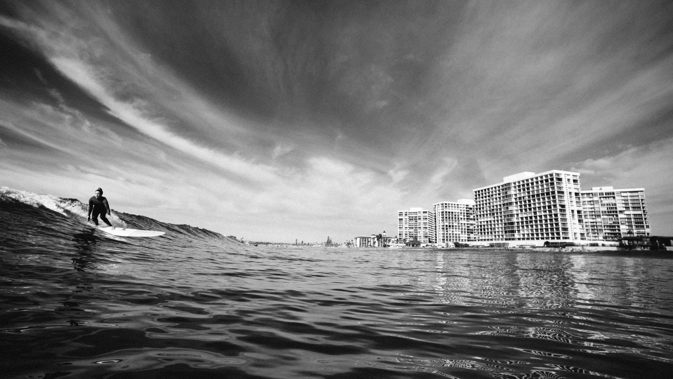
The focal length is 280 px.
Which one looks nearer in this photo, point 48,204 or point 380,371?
point 380,371

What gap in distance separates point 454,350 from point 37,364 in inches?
177

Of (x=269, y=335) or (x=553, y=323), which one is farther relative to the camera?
(x=553, y=323)

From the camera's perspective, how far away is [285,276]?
434 inches

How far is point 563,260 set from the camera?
39.3 m

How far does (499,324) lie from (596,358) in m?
1.56

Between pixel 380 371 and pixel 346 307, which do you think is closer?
pixel 380 371

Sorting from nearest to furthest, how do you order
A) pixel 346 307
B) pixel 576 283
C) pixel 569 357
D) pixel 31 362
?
1. pixel 31 362
2. pixel 569 357
3. pixel 346 307
4. pixel 576 283

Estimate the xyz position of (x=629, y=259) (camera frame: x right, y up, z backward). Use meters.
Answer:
(44.66, -10.75, -41.77)

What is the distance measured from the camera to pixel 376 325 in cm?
488

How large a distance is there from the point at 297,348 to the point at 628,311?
8200 mm

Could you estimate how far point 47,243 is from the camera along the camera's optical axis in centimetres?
1030

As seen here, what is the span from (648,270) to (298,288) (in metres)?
28.7

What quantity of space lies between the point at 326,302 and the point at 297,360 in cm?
362

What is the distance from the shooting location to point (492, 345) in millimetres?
4002

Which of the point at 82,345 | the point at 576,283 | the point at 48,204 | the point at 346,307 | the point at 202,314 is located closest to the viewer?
the point at 82,345

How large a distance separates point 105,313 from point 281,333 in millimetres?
2654

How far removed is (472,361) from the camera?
11.2ft

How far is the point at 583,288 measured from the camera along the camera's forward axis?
35.4 feet

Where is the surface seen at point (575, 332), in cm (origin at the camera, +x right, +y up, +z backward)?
(418, -250, -480)

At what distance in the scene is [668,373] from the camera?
3.27 metres

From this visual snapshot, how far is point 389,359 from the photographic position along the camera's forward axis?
3367 millimetres

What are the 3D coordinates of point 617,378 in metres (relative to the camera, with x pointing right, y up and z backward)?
(3.14, -2.11, -3.07)
